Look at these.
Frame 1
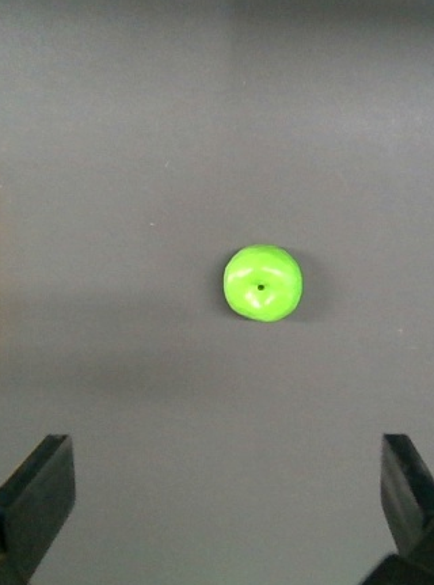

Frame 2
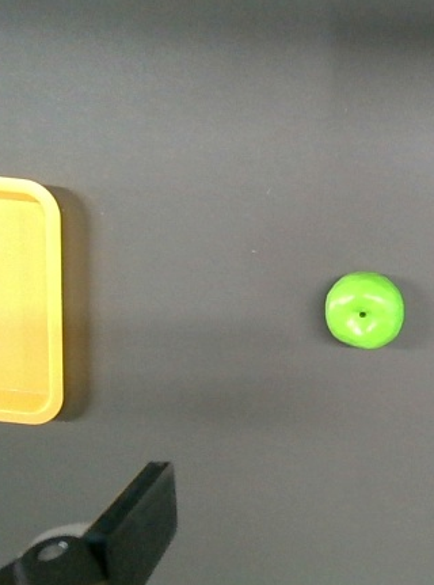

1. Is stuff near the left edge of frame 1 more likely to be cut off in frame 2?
no
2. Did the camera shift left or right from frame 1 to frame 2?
left
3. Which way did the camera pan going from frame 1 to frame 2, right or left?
left
